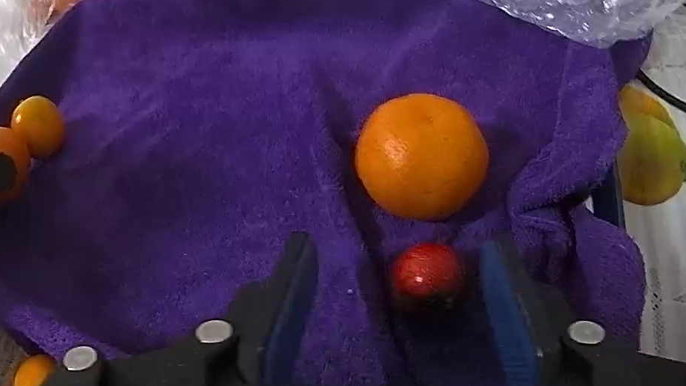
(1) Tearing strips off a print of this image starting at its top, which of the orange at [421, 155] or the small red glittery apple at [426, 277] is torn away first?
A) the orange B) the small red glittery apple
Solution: A
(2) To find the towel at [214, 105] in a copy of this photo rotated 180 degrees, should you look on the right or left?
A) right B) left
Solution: A
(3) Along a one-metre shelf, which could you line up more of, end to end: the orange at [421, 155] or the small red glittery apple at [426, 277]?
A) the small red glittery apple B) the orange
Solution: A
